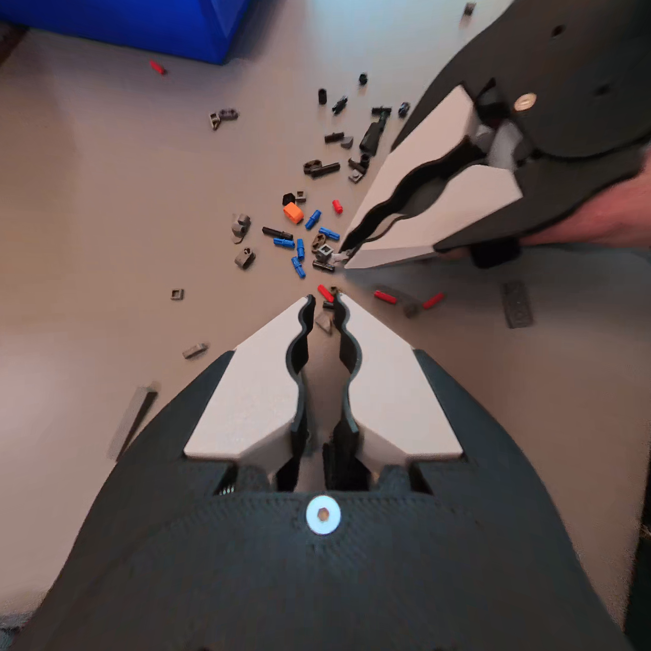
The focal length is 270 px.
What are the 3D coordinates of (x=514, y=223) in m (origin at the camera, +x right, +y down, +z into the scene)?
(0.080, -0.043, 0.116)

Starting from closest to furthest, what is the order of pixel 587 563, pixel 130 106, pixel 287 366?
pixel 287 366
pixel 587 563
pixel 130 106

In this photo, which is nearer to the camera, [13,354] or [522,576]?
[522,576]

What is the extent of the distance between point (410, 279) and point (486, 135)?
88 millimetres

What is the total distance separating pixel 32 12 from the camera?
0.243m

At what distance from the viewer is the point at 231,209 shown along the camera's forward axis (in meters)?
0.213

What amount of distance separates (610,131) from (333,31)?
26.9 cm

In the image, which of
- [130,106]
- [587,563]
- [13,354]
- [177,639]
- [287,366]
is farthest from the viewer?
[130,106]

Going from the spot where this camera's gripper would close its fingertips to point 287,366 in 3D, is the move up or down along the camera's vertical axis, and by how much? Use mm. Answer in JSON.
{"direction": "down", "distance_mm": 29}

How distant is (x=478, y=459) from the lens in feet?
0.203

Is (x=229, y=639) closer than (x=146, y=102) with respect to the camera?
Yes

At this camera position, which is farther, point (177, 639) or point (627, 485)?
point (627, 485)

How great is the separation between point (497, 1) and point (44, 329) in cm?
46.8

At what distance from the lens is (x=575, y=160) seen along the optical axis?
10.2 cm

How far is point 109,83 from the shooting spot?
243 millimetres

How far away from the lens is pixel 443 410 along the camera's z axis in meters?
0.073

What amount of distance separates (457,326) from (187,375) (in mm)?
188

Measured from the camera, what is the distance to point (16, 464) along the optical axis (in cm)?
17.7

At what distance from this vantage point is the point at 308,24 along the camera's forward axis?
0.822 feet

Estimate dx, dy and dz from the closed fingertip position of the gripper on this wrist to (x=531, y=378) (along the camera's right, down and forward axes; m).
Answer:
(0.135, 0.050, 0.027)

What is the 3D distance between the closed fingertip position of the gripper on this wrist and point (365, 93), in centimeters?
20.2

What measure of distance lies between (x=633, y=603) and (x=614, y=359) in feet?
0.445

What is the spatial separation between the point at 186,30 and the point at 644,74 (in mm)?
296

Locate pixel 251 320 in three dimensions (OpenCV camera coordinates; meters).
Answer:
(-0.053, -0.003, 0.193)

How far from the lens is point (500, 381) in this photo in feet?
0.588

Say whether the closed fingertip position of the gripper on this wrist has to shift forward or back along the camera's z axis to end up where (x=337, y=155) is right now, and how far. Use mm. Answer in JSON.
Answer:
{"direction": "forward", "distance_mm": 69}

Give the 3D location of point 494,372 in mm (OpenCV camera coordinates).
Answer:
(111, 31, 181)
